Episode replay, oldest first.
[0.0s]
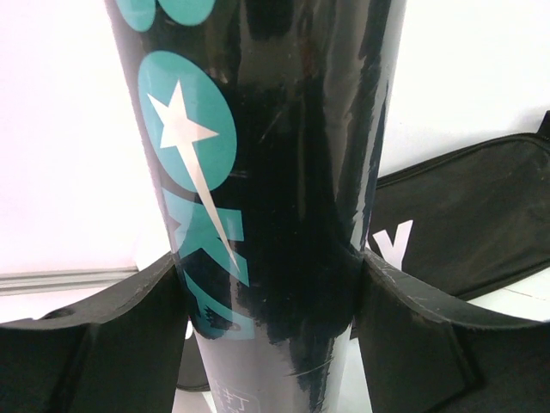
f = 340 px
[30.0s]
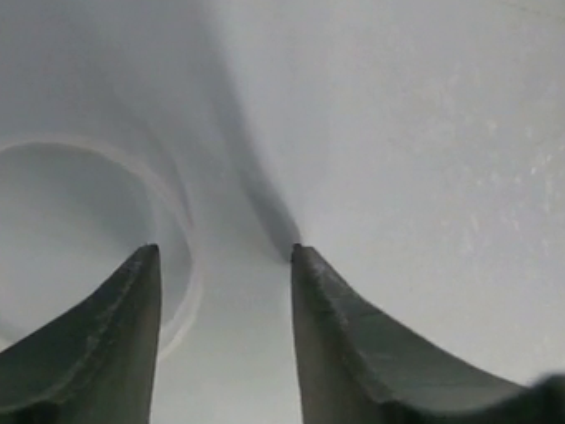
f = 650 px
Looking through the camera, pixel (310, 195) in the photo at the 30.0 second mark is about 15.4 cm away.
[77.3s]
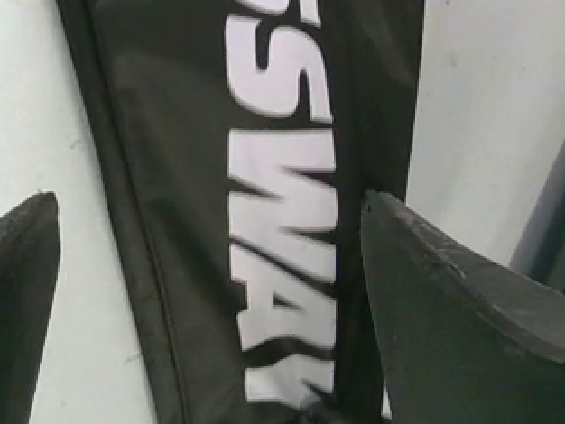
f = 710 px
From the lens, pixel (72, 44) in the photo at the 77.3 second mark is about 25.6 cm away.
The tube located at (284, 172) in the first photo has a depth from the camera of 7.3 cm.
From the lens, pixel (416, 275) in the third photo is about 11.6 cm away.
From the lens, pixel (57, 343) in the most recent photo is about 28.3 cm away.
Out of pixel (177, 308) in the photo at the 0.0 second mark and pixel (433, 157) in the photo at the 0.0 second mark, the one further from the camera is pixel (433, 157) in the photo at the 0.0 second mark.
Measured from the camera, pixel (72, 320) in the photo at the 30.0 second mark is 9.9 cm away.
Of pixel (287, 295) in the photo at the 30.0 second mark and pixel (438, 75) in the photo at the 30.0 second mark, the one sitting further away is pixel (287, 295) in the photo at the 30.0 second mark.
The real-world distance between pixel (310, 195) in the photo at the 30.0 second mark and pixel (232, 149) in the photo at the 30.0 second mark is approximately 2.2 cm.
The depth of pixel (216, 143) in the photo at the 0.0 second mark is 7.0 cm.
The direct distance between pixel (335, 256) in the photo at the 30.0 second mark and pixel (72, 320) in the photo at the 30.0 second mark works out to 7.7 cm.
